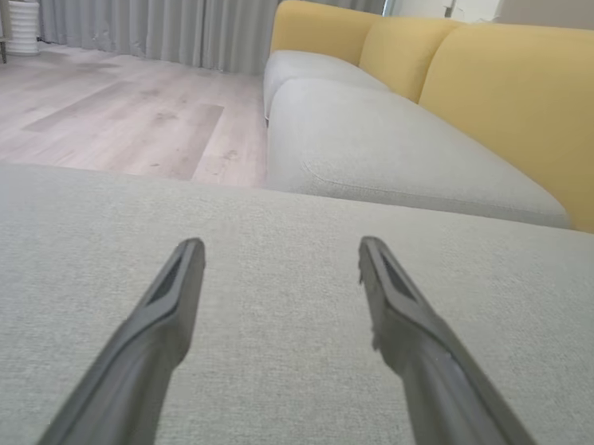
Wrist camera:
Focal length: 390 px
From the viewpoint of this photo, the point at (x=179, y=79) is 286.3 centimetres away.
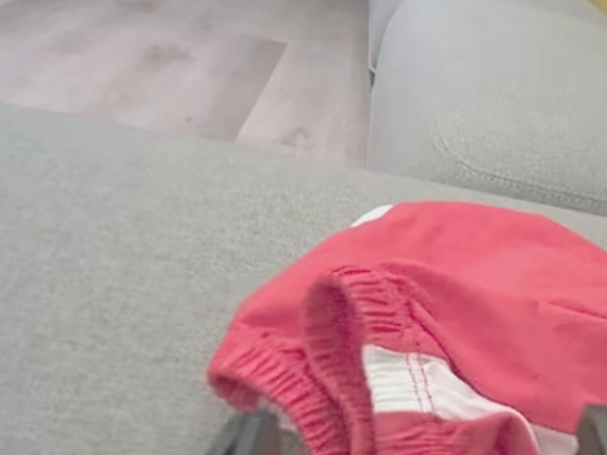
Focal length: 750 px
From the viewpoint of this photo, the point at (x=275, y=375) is 21.5 centimetres away.
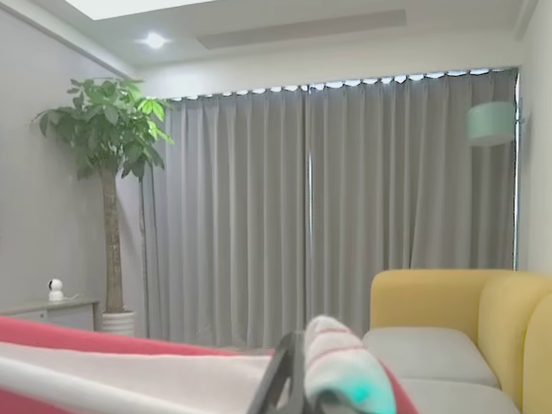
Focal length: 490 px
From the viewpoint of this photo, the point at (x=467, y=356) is 181.4 centimetres away.
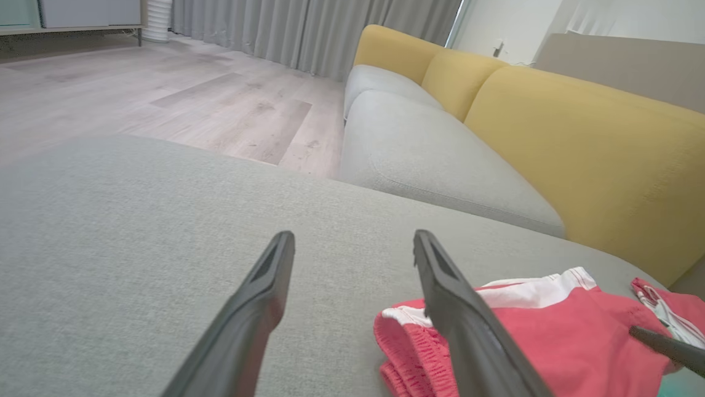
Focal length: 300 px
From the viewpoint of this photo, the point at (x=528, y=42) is 181.7 centimetres away.
